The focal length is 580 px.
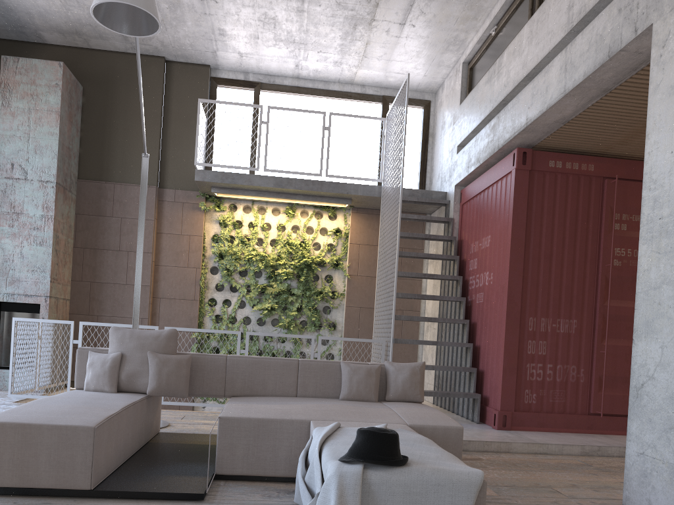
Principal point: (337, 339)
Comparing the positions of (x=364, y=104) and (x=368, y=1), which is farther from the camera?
(x=364, y=104)

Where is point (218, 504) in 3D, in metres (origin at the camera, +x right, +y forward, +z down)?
(-0.69, 3.35, 0.96)

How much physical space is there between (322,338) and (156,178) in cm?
394

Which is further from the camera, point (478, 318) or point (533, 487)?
point (478, 318)

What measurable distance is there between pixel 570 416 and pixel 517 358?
90 centimetres

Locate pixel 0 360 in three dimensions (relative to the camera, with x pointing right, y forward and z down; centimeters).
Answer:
(-464, 796, 28)

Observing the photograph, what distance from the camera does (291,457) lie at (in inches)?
153

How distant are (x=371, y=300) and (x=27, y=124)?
5469mm

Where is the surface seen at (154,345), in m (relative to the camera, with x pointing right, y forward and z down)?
(-1.50, 4.73, 0.05)

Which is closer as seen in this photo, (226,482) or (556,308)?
(226,482)

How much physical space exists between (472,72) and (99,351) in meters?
6.27

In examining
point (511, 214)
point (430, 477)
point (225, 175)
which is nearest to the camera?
point (430, 477)

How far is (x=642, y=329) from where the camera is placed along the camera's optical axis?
379cm

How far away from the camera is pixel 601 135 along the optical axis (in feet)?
19.6

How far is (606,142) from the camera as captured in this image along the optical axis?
6140mm

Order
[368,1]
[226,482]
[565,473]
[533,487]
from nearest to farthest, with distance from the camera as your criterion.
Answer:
1. [226,482]
2. [533,487]
3. [565,473]
4. [368,1]

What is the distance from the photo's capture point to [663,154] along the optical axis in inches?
145

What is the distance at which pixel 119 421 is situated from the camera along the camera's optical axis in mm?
3794

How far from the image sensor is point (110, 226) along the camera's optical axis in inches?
344

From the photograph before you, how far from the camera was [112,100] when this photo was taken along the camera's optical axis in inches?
344

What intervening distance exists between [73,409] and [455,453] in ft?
8.32

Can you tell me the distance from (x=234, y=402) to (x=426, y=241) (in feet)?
18.8

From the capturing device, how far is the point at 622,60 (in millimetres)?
4399
